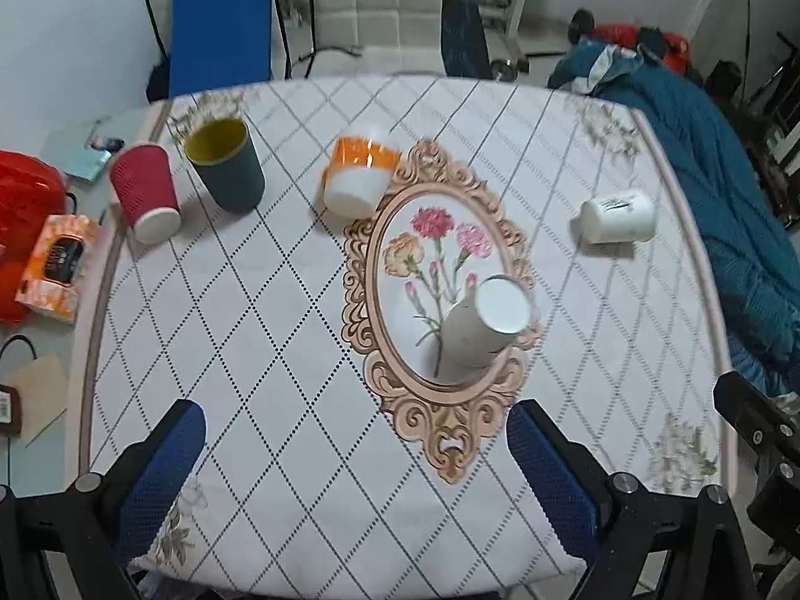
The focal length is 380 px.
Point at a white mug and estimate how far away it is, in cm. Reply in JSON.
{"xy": [493, 314], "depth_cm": 29.7}
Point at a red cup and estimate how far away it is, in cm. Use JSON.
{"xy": [140, 172], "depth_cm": 39.5}
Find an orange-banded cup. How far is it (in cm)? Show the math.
Location: (363, 158)
Endpoints: (331, 160), (388, 185)
Apparent size = √((388 - 331)² + (185 - 160)²) = 62 px
Real size ≈ 6.9 cm
Depth = focal length · real size / apparent size = 380 · 6.9 / 62 = 42.3 cm
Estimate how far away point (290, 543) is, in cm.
30.6
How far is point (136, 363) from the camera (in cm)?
37.7
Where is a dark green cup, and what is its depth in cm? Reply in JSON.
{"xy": [219, 150], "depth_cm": 39.2}
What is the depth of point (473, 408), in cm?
35.4
